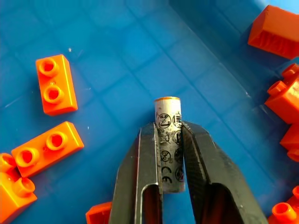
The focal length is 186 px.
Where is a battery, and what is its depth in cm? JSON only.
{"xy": [167, 110], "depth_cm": 9.1}
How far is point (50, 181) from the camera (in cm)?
9.7
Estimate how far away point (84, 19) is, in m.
0.118
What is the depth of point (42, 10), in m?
0.119
